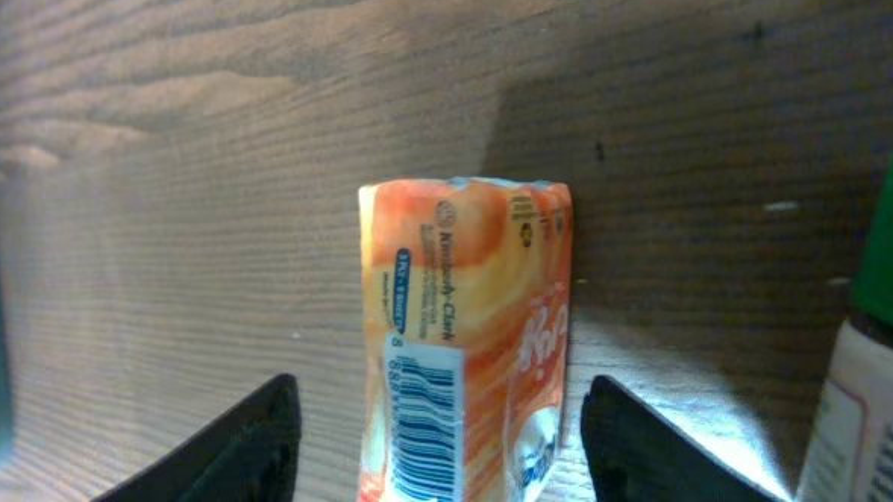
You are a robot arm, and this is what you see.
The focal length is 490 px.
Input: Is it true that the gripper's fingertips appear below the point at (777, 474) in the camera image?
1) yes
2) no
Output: 2
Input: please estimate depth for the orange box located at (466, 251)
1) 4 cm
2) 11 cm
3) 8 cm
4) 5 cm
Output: 3
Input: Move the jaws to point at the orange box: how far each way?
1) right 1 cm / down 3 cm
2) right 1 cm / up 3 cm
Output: 2
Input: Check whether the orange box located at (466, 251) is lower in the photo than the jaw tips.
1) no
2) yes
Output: 1
